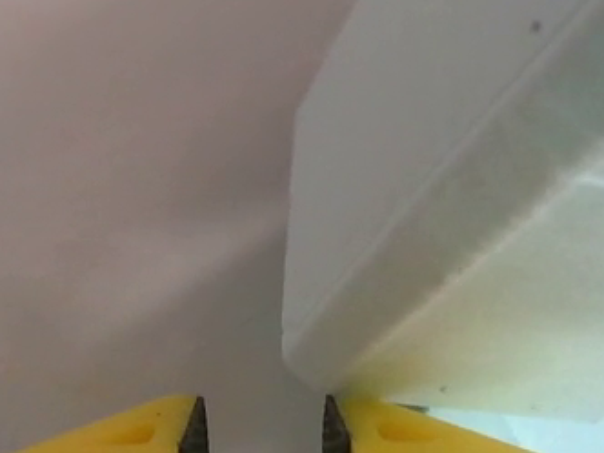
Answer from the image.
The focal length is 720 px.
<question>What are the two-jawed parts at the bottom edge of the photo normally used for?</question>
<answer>They are normally used for gripping and holding objects.</answer>
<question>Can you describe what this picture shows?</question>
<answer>A close, blurry view shows a pale, flat-sided object with a rounded corner on the right, a plain pinkish-grey surface on the left, and yellow gripper fingers with dark tips at the bottom.</answer>
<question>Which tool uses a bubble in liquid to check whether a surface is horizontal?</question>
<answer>A spirit level</answer>
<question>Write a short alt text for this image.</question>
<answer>Yellow gripper fingers with dark tips near a pale, angular object.</answer>
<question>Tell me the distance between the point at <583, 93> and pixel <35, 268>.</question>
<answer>approx 10.3 cm</answer>
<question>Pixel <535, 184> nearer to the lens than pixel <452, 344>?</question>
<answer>Yes</answer>
